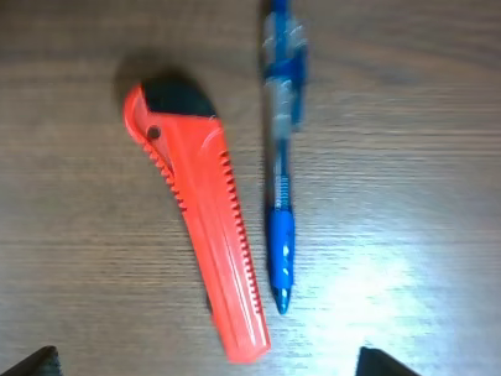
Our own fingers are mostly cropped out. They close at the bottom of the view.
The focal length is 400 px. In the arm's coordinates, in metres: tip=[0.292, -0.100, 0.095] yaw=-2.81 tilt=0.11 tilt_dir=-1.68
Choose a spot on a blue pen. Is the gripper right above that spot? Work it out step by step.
Blue pen: pixel (283, 42)
Where the gripper would land: (204, 234)
Offset right in the image ≈ 0.031 m
Offset up in the image ≈ 0.078 m
Image right, in the arm's axes = (cos(yaw), sin(yaw)) = (cos(-2.81), sin(-2.81)) = (-0.946, -0.326)
Image up, in the arm's axes = (-sin(yaw), cos(yaw)) = (0.326, -0.946)
Move = offset right × image right + offset up × image up = 0.031 × (-0.946, -0.326) + 0.078 × (0.326, -0.946) = (-0.004, -0.084) m
Target = tip + move = (0.292, -0.100) + (-0.004, -0.084) = (0.288, -0.184) m
Distance to move = √((-0.004)² + (-0.084)²) = 0.084 m
Lined up (within 0.02 m)? 0.084 ≥ 0.02, so no
